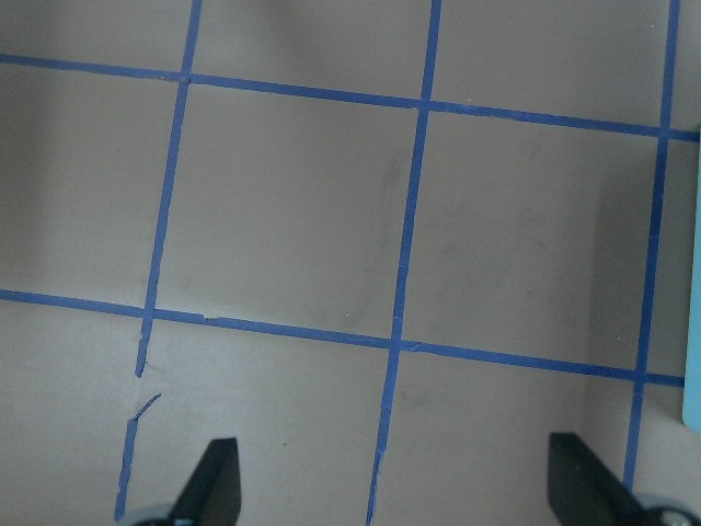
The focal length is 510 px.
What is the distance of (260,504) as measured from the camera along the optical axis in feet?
1.611

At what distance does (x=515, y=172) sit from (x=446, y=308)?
0.150 metres

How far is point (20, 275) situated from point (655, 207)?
633 millimetres

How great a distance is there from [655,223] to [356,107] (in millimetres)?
314

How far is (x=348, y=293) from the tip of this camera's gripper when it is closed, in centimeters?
33.9

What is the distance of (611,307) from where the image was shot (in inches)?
19.27

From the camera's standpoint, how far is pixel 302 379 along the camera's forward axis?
1.624ft

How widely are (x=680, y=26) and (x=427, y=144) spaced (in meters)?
0.278

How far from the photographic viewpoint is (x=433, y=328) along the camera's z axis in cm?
49.4

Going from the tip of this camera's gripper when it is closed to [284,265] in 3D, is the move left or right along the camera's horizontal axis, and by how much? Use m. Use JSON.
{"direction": "left", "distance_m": 0.083}

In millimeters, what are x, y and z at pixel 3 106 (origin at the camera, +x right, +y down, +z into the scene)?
(-362, -156, 514)

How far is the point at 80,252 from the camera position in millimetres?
506

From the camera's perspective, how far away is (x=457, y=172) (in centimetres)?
49.9

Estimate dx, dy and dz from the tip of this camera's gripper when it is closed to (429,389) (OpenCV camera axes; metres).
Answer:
(0.060, 0.066, 0.332)

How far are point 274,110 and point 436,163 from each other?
17.0 cm

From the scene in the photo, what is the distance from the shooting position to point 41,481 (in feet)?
1.633

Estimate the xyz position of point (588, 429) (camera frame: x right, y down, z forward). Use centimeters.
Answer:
(22.2, 16.3, 48.5)

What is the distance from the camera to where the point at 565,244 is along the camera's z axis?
0.493 m

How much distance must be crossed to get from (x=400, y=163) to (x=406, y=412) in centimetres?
24.3

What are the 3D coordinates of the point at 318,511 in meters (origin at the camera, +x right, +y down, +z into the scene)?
(-0.038, 0.244, 0.489)

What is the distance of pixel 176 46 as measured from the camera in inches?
20.17

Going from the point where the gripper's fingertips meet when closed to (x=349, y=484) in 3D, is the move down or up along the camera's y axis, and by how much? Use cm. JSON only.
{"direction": "down", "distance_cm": 15.8}
